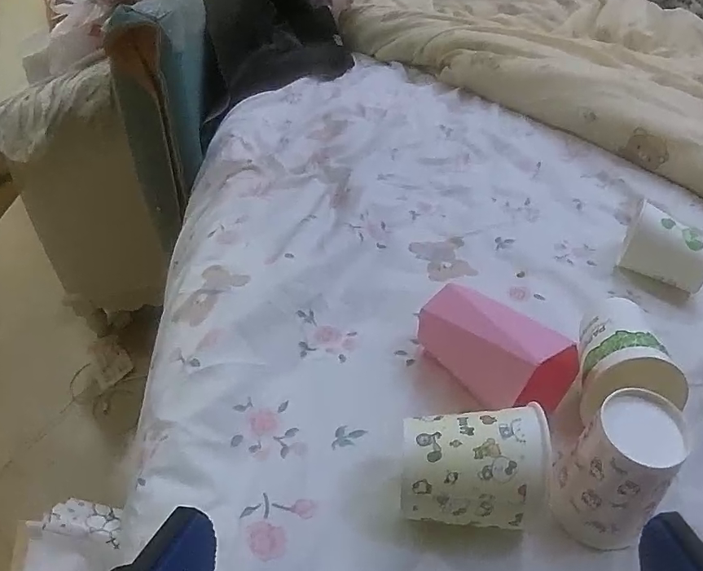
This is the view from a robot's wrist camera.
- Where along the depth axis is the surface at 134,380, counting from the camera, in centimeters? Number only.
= 95.7
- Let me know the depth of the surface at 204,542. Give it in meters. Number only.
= 0.101
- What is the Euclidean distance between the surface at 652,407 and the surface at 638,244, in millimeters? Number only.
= 211
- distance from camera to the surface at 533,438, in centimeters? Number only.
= 21.6
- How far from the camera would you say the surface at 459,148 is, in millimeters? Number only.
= 590
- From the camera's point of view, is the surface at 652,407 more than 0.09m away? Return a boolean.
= True
